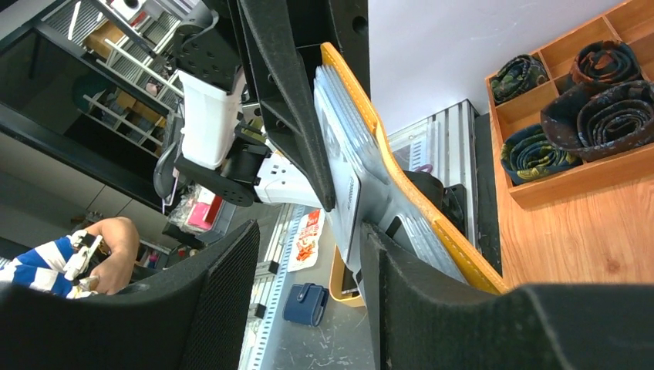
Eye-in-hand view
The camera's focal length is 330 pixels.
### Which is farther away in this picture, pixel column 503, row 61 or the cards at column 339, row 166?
pixel column 503, row 61

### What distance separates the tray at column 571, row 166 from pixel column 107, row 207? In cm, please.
451.3

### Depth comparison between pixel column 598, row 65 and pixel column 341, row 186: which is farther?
pixel column 598, row 65

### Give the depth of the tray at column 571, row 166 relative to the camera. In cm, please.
39.6

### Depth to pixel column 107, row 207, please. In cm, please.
388.2

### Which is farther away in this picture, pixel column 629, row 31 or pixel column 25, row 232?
pixel column 25, row 232

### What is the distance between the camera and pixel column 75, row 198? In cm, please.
379.4

